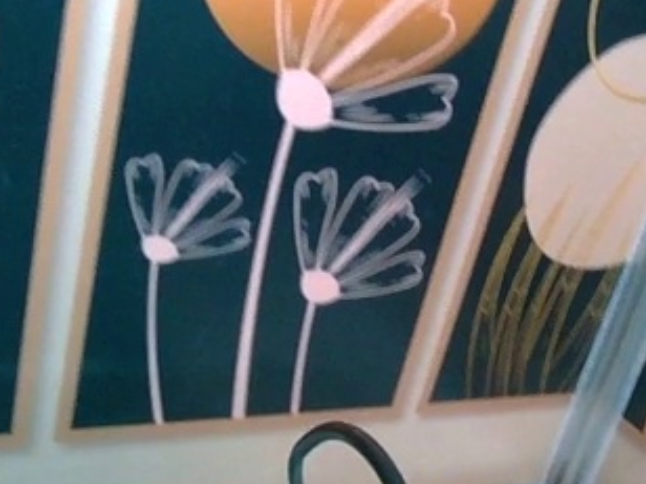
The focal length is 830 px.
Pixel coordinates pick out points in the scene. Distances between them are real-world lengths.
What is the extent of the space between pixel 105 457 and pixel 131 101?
308 mm

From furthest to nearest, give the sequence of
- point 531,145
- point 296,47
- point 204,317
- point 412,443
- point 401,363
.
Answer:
1. point 412,443
2. point 401,363
3. point 531,145
4. point 204,317
5. point 296,47

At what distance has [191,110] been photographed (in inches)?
24.30

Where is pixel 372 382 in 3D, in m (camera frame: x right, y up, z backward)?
(0.049, -0.136, -0.806)

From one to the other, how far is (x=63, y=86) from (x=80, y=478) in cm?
33.5

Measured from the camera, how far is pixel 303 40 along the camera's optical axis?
24.71 inches

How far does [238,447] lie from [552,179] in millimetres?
389

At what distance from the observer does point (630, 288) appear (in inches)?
35.14

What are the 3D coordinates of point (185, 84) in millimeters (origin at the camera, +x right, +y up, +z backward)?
(-97, 113, -607)

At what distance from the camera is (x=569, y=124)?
0.767 metres

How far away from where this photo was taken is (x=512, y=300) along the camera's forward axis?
32.96 inches

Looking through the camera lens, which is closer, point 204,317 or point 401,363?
point 204,317

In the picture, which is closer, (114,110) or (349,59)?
(114,110)

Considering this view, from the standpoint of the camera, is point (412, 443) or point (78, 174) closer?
point (78, 174)

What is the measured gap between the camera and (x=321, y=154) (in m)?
0.676

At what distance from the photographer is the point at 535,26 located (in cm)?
70.3

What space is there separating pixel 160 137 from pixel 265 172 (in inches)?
3.49

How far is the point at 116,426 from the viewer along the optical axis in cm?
70.9

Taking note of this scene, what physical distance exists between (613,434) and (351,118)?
52.8cm

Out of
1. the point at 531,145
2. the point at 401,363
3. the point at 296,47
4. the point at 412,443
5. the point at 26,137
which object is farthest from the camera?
the point at 412,443

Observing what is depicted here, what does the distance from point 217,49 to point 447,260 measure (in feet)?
0.996

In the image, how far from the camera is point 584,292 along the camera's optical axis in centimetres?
87.7

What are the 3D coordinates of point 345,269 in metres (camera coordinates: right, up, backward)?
(0.021, -0.024, -0.734)
